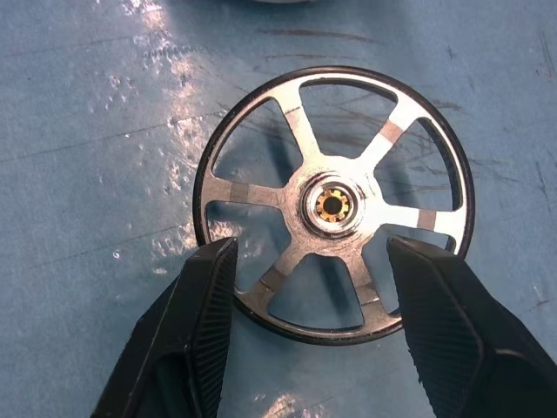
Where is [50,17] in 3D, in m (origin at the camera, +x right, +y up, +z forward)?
(-0.081, 0.070, 0.123)

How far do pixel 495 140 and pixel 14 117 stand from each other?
0.620 ft

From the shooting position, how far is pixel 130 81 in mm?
125

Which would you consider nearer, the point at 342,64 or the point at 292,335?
the point at 292,335

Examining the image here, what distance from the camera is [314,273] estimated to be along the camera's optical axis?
12.5cm

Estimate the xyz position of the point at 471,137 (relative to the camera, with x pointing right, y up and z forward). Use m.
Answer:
(0.086, 0.032, 0.148)

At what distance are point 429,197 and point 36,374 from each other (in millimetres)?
151

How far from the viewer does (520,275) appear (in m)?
0.142

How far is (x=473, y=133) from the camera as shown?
149mm

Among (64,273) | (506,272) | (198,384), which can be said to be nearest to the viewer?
(198,384)

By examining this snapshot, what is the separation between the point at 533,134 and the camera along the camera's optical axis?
0.508 ft

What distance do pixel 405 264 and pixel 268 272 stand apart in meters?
0.045

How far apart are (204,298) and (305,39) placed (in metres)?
0.115

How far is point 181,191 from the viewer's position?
12.2 cm

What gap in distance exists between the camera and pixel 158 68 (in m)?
0.128

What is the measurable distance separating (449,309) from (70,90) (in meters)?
0.134

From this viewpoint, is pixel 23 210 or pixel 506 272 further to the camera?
pixel 506 272

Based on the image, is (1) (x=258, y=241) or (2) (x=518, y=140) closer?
(1) (x=258, y=241)

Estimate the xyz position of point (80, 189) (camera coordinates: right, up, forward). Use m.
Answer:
(-0.066, 0.007, 0.116)

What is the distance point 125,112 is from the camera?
12.3 centimetres

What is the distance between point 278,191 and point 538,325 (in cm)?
12.2

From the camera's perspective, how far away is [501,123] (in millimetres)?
152

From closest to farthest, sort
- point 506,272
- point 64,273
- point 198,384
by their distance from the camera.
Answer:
point 198,384, point 64,273, point 506,272
